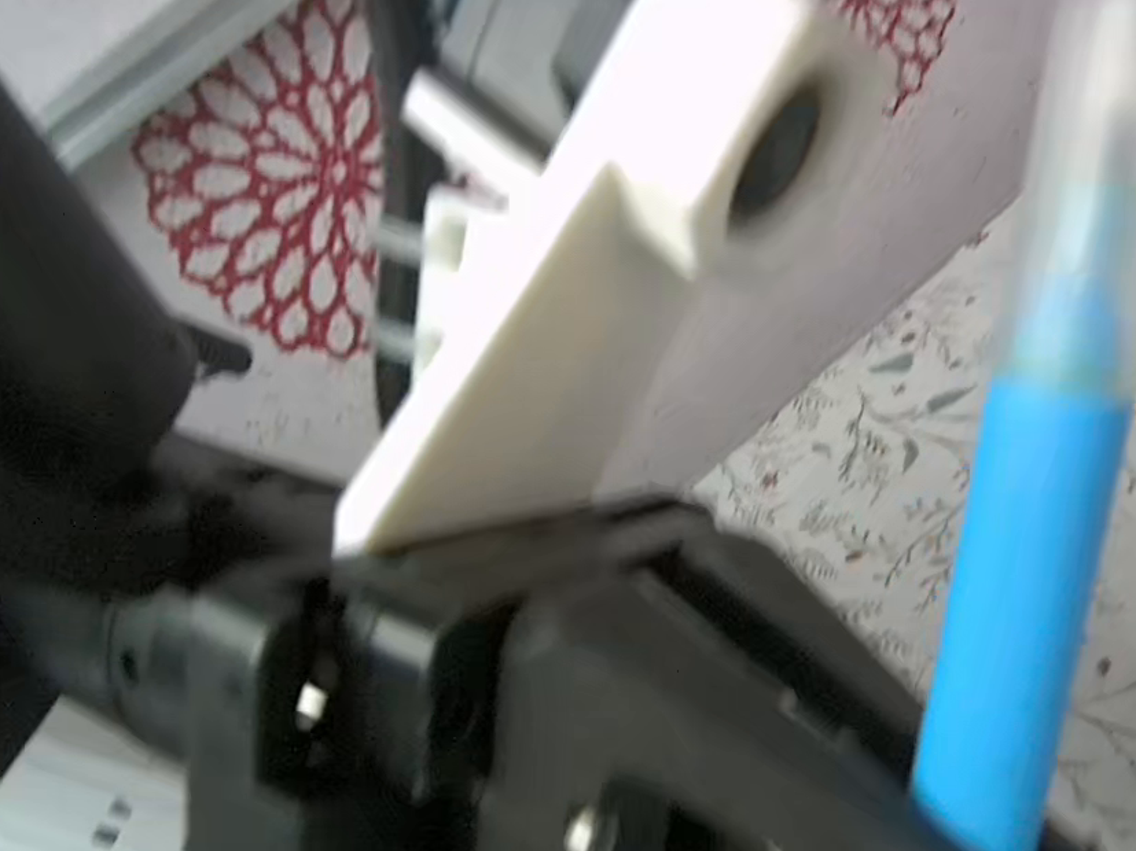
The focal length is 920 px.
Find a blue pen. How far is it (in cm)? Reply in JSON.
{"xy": [1095, 210], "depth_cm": 8.8}
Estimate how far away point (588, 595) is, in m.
0.112
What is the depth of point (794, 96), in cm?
10.3
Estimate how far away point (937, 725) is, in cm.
10.4
